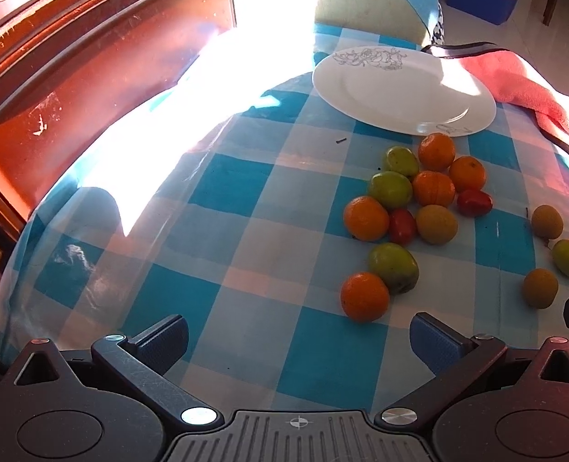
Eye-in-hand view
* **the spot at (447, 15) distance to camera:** 1306 millimeters
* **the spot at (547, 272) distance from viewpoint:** 184 millimeters
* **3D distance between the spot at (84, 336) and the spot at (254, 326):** 128 millimeters
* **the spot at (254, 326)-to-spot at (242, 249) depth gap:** 33 millimeters
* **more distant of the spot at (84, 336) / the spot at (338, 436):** the spot at (84, 336)
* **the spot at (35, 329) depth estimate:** 213 millimeters
